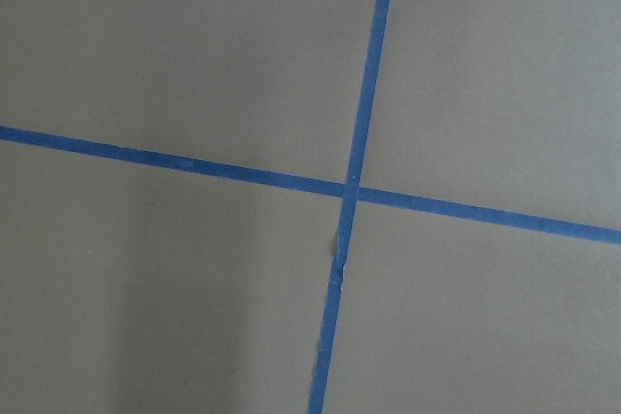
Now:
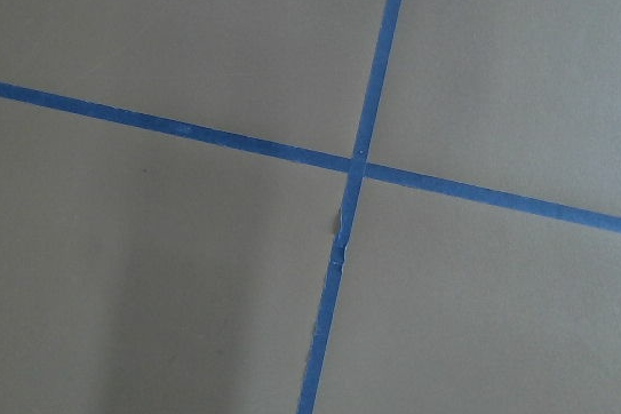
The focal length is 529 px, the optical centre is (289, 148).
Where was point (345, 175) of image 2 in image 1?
[340, 200]
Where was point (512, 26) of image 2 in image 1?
[490, 52]
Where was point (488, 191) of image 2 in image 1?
[474, 208]
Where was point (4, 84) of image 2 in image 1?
[14, 129]
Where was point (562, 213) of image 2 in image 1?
[544, 225]
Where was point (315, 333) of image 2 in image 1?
[318, 349]
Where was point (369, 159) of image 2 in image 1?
[362, 184]
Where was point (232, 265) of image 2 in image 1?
[238, 290]
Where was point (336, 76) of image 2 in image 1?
[327, 106]
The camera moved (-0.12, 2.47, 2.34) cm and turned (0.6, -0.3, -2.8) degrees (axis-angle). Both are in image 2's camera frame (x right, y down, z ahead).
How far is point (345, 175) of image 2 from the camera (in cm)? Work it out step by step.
Same point in image 1: (340, 200)
Lens distortion: small
Without the rotation = (340, 200) rotated by (-0.6, 0.3, 2.8) degrees = (340, 208)
Disparity in y = 208 - 175 = 33 px
Pixels from centre = 208 - 148 = 60 px
Depth = (focal length · move down - pixels from centre · move ahead) / disparity = (529 · 2.47 - 60 · 2.34) / 33 = (1306.63 - 140.4) / 33 = 1166.23 / 33 = 35.3 cm
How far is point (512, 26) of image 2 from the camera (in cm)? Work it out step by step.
Same point in image 1: (490, 52)
Lens distortion: small
Without the rotation = (490, 52) rotated by (-0.6, 0.3, 2.8) degrees = (497, 68)
Disparity in y = 68 - 26 = 42 px
Pixels from centre = 68 - 148 = -80 px
Depth = (focal length · move down - pixels from centre · move ahead) / disparity = (529 · 2.47 - (-80) · 2.34) / 42 = (1306.63 - (-187.2)) / 42 = 1493.83 / 42 = 35.6 cm
